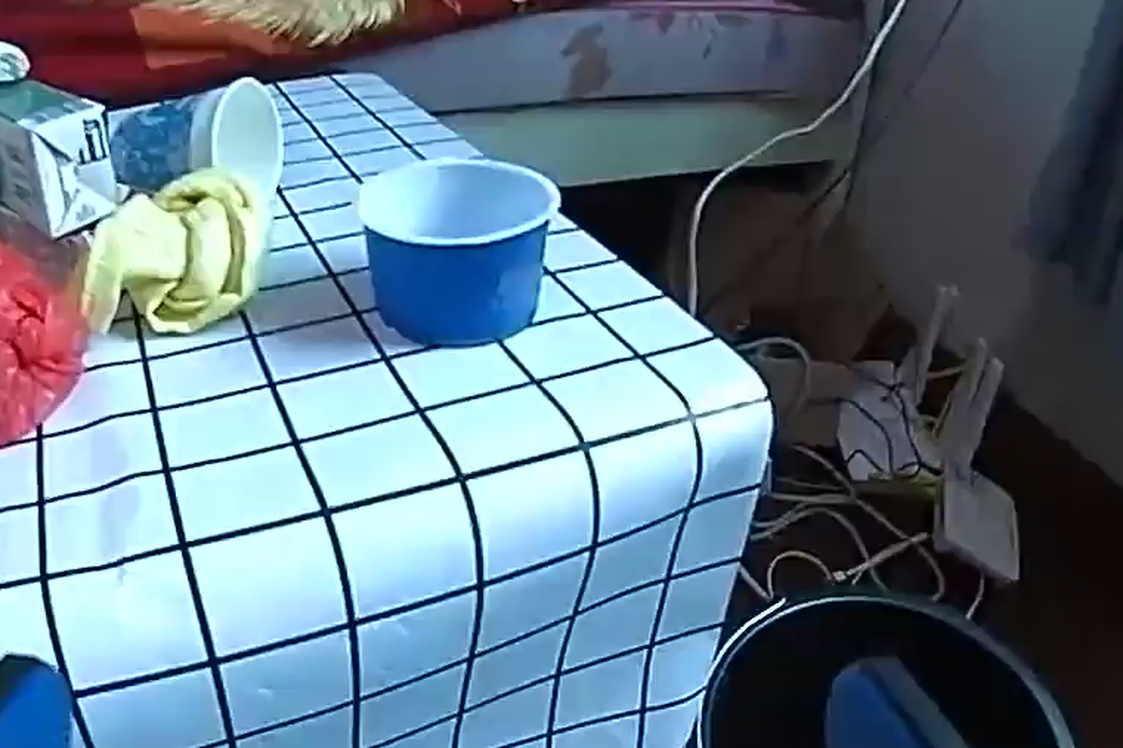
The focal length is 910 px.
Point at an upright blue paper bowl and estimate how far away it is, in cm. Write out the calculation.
Location: (457, 253)
Opposite edges: (367, 252), (544, 252)
Span in pixels = 544 - 367 = 177 px
Real span ≈ 6.8 cm
Distance = focal length * real span / span in pixels = 910 * 6.8 / 177 = 35.0 cm
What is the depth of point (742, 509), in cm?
35.2
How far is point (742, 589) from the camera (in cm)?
82.5
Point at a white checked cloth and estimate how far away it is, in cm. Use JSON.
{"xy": [316, 550], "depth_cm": 27.7}
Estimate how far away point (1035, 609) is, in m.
0.795
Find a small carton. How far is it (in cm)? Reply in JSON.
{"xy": [36, 150], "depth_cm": 35.3}
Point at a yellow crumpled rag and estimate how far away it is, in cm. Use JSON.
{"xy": [191, 246], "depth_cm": 36.7}
